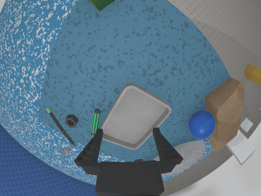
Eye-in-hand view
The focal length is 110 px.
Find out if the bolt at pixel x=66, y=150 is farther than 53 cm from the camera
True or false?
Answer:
False
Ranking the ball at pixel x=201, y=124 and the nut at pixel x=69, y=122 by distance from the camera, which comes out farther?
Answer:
nut
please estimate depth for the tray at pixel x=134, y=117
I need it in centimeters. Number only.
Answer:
21.0
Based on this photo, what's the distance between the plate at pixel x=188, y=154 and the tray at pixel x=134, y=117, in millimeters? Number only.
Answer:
266
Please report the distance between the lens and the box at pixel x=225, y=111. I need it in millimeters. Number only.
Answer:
163
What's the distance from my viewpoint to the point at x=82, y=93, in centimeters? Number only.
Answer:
18.5
